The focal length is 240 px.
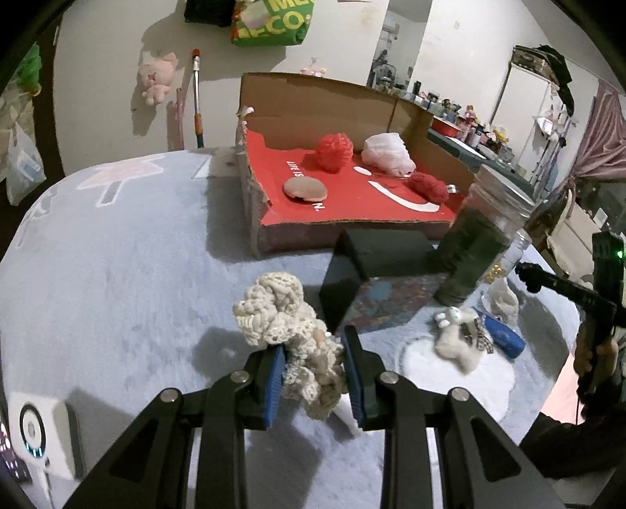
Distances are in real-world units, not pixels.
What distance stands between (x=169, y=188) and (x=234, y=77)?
1.017 meters

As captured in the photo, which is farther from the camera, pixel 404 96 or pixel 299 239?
pixel 404 96

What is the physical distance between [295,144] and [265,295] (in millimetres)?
360

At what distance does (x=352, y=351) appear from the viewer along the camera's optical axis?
0.318 feet

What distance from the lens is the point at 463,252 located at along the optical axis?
0.172 meters

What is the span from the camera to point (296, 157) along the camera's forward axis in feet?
1.185

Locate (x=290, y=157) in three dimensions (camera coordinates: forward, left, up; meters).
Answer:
(0.358, 0.037, 0.184)

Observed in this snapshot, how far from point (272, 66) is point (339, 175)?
3.320 ft

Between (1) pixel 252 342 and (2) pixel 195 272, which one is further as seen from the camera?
(2) pixel 195 272

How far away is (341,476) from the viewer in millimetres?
100

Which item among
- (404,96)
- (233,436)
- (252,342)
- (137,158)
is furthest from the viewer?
(404,96)

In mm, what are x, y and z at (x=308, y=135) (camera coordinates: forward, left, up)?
(372, 10, 237)

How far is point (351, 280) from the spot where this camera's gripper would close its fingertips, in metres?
0.037

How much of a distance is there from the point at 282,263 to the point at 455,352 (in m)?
0.164

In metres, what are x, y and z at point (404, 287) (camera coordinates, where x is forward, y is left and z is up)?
(0.134, -0.053, -0.009)

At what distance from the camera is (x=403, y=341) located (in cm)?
17.2

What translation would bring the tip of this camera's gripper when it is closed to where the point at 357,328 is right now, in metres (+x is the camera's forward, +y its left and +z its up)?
(0.031, -0.031, -0.005)

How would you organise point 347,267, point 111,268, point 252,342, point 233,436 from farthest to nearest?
point 111,268, point 347,267, point 252,342, point 233,436

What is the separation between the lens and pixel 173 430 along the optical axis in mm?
50

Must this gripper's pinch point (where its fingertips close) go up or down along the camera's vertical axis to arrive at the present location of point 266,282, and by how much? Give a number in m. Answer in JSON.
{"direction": "up", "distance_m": 0.030}

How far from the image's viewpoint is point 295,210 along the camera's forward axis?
249mm

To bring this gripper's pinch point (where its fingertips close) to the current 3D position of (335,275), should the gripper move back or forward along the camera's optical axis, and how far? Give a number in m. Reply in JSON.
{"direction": "forward", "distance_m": 0.022}

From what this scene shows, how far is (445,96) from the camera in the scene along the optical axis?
3.790 ft

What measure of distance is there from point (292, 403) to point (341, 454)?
45 millimetres

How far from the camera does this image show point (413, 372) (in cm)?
15.5

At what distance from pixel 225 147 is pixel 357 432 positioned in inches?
17.04

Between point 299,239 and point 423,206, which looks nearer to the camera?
point 299,239
